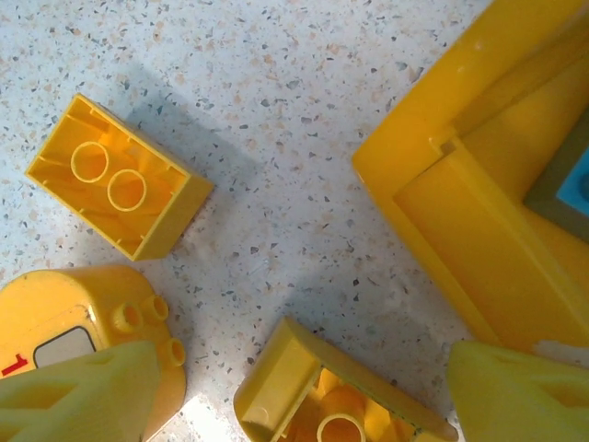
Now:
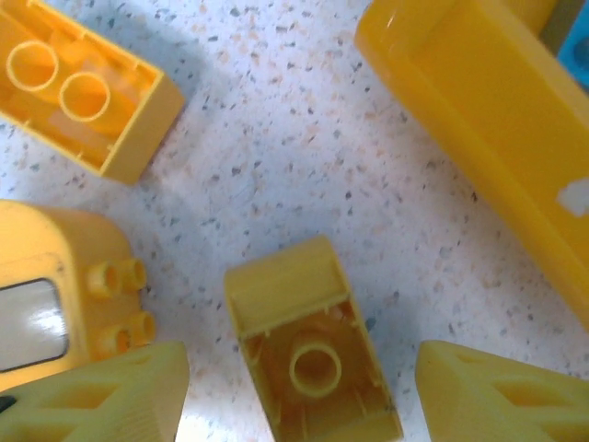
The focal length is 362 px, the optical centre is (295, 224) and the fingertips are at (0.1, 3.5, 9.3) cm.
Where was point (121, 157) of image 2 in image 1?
[151, 244]
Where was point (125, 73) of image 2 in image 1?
[161, 170]
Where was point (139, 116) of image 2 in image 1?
[168, 211]
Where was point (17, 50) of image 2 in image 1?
[79, 148]
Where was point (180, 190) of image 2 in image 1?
[205, 262]
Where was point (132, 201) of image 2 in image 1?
[164, 267]
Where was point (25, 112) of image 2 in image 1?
[81, 200]
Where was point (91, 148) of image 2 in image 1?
[130, 230]
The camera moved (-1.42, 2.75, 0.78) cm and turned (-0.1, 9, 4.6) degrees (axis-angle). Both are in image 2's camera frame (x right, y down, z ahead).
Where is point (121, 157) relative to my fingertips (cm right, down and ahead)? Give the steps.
In image 1: (151, 244)
Lens distortion: small
Without the rotation = (151, 244) rotated by (0.1, -9, -4.6) degrees = (83, 260)
Shift in y = 260 - 157 = 103 px
Pixels from centre = 260 - 224 = 36 px
Depth = (focal length * move down - pixels from centre * move ahead) / shift = (362 * 2.75 - 36 * 0.78) / 103 = (995.5 - 28.08) / 103 = 967.42 / 103 = 9.4 cm
Right of the camera = (x - centre x) * depth / focal length = (121 - 295) * 9.4 / 362 = -4.5 cm
Down from the camera = (y - centre y) * depth / focal length = (157 - 224) * 9.4 / 362 = -1.7 cm
From the fingertips = (right, down, depth) - fingertips = (-4.5, -1.7, 9.4) - (0.1, 3.5, 9.3) = (-4.6, -5.2, 0.1) cm
Between the fingers? no
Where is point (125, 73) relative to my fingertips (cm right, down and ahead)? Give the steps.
In image 1: (161, 170)
Lens distortion: small
Without the rotation = (161, 170) rotated by (0.1, -9, -4.6) degrees = (87, 179)
Shift in y = 179 - 73 = 106 px
Pixels from centre = 179 - 224 = -45 px
Depth = (focal length * move down - pixels from centre * move ahead) / shift = (362 * 2.75 - (-45) * 0.78) / 106 = (995.5 - (-35.1)) / 106 = 1030.6 / 106 = 9.7 cm
Right of the camera = (x - centre x) * depth / focal length = (125 - 295) * 9.7 / 362 = -4.6 cm
Down from the camera = (y - centre y) * depth / focal length = (73 - 224) * 9.7 / 362 = -4.0 cm
From the fingertips = (right, down, depth) - fingertips = (-4.6, -4.0, 9.7) - (0.1, 3.5, 9.3) = (-4.7, -7.5, 0.4) cm
Between the fingers? no
